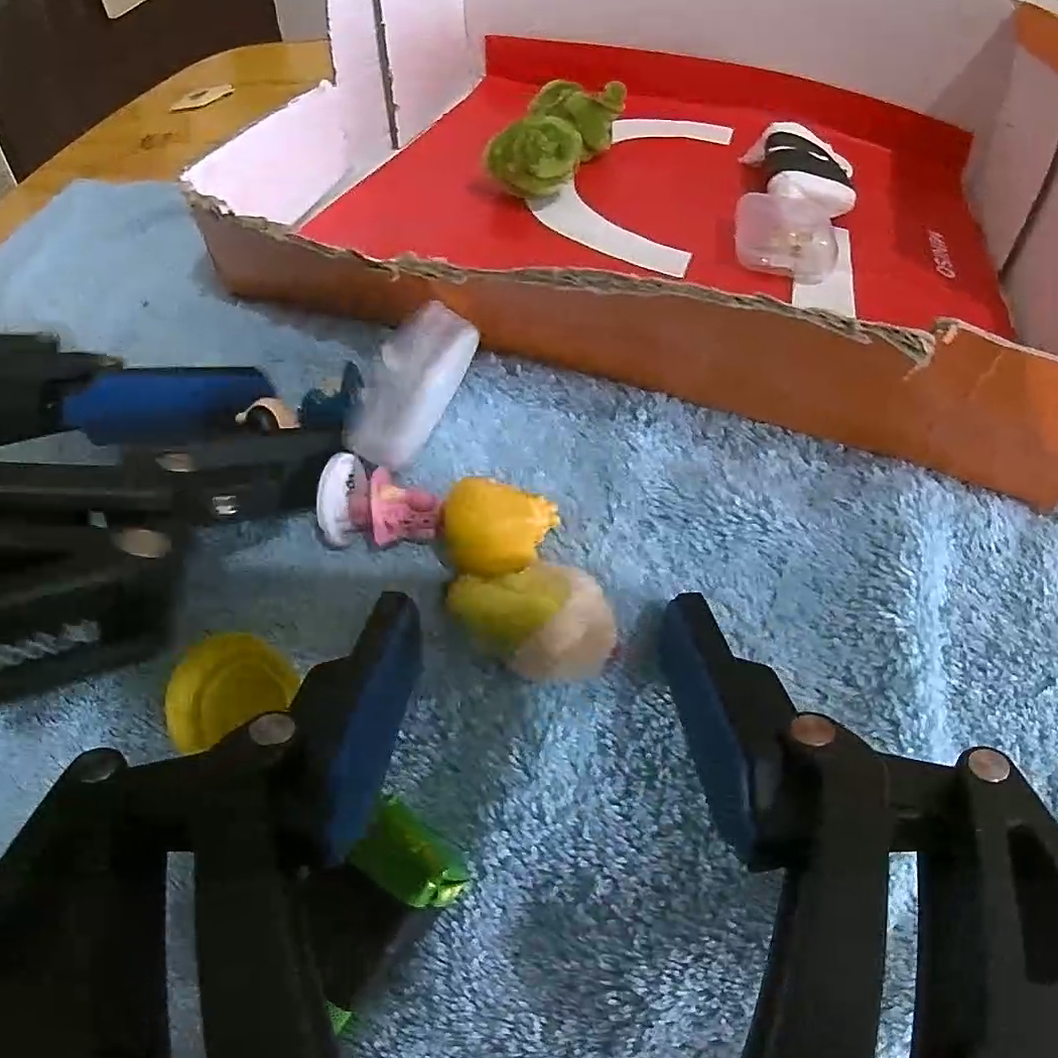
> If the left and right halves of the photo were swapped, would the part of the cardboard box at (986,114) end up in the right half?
no
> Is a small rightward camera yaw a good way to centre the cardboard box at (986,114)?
yes
